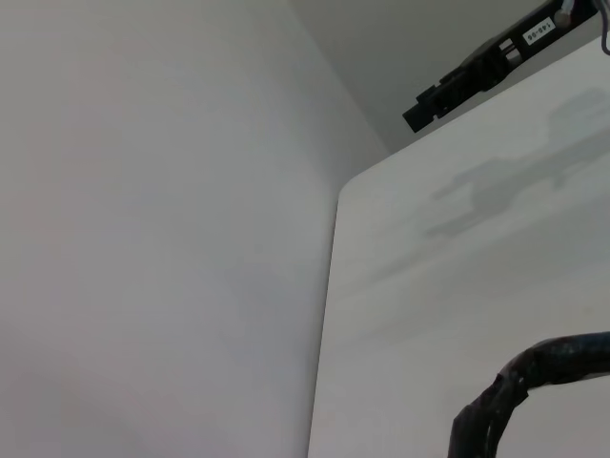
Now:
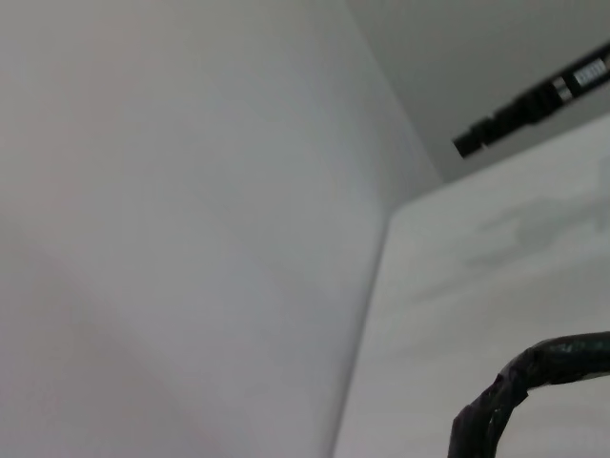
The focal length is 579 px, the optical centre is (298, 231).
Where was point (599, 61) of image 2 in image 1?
[548, 20]
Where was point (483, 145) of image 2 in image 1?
[436, 118]
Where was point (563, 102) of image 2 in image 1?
[513, 65]
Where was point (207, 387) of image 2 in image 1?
[177, 407]
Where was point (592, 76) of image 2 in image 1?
[541, 35]
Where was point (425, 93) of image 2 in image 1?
[364, 61]
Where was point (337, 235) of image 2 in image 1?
[293, 220]
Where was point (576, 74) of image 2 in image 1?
[524, 35]
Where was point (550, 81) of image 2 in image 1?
[497, 44]
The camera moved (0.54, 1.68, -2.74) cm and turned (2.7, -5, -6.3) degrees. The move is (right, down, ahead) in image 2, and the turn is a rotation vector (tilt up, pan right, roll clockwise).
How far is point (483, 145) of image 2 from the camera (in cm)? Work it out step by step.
Match in image 1: (436, 118)
Lens distortion: small
With the camera's turn undone = (436, 118) rotated by (-2.7, 5, 6.3) degrees = (500, 162)
Parallax in x = 500 - 483 = 17 px
Pixels from centre = 500 - 298 = 202 px
Depth = (focal length * move right - pixels from centre * move ahead) / parallax = (579 * 0.54 - 202 * (-2.74)) / 17 = (312.66 - (-553.48)) / 17 = 866.14 / 17 = 50.9 cm
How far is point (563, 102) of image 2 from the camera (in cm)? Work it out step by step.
Match in image 1: (513, 65)
Lens distortion: small
With the camera's turn undone = (513, 65) rotated by (-2.7, 5, 6.3) degrees = (586, 116)
Parallax in x = 586 - 563 = 23 px
Pixels from centre = 586 - 298 = 288 px
Depth = (focal length * move right - pixels from centre * move ahead) / parallax = (579 * 0.54 - 288 * (-2.74)) / 23 = (312.66 - (-789.12)) / 23 = 1101.78 / 23 = 47.9 cm
